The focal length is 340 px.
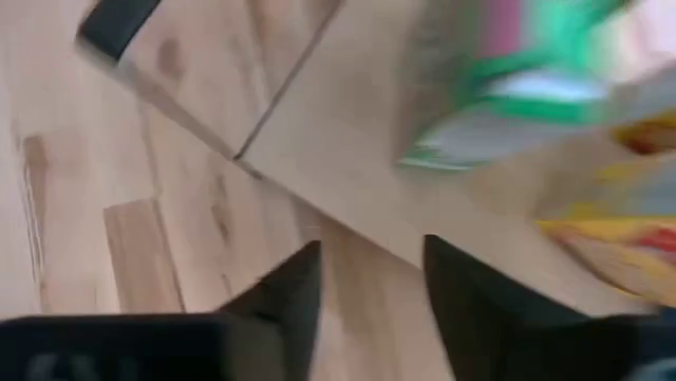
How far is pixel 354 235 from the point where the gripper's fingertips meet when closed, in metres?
0.15

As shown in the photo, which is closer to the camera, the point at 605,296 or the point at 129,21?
the point at 129,21

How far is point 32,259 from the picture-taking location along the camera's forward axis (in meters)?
0.24

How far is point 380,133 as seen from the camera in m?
0.22

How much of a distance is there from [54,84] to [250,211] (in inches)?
6.94

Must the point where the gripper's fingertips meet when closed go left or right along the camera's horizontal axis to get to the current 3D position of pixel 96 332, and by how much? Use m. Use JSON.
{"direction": "left", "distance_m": 0.036}

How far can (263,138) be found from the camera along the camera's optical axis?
21.6 centimetres

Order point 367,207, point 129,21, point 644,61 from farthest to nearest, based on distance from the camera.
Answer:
1. point 644,61
2. point 367,207
3. point 129,21

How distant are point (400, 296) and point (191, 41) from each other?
25.4 centimetres

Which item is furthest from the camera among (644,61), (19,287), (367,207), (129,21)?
(644,61)

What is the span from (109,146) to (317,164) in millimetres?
163

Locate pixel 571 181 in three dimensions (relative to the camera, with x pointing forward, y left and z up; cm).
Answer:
(22.8, -15.2, 0.6)

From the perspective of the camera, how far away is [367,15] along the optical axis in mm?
230

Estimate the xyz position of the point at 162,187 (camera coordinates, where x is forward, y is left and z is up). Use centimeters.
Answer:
(25.3, 13.6, 0.2)

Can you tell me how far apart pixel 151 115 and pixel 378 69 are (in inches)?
6.83

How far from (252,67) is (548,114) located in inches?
8.67

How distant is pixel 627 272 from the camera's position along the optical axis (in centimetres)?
18.8

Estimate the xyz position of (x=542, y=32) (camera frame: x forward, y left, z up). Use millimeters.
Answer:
(99, -57, 46)

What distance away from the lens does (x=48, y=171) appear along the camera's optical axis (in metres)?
0.25

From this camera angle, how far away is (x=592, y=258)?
0.20 meters

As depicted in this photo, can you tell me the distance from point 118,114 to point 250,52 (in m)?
0.11

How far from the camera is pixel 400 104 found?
226 millimetres

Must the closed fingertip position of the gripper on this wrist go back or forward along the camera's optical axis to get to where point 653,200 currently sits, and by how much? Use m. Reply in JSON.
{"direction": "forward", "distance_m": 0.032}

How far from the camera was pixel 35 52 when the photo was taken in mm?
256

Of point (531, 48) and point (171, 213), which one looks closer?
point (531, 48)

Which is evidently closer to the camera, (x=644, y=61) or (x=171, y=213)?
(x=171, y=213)

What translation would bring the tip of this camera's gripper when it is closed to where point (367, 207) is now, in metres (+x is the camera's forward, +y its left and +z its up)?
(0.108, -0.003, 0.007)
